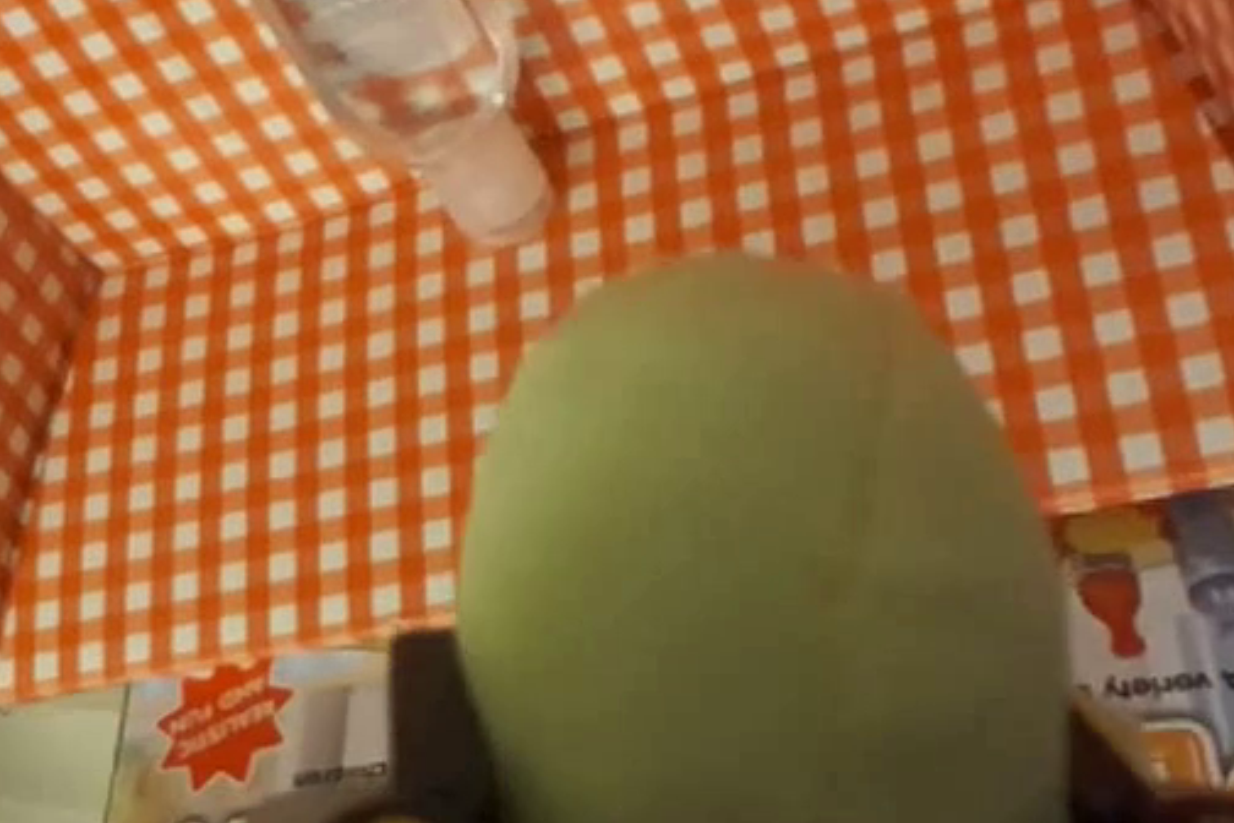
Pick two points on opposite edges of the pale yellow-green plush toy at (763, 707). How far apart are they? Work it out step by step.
Real size ≈ 4.4 cm
Endpoints: (489, 731), (1065, 682)
Size in the image = √((1065 - 489)² + (731 - 682)²) = 578 px
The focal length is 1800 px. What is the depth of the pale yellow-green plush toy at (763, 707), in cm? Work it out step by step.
Depth = focal length · real size / size in the image = 1800 · 4.4 / 578 = 13.7 cm
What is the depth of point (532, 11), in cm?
30.7
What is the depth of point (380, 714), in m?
0.323
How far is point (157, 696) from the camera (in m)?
0.347
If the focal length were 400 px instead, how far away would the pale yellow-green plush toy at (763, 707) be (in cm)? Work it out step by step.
Depth = focal length · real size / size in the image = 400 · 4.4 / 578 = 3.0 cm
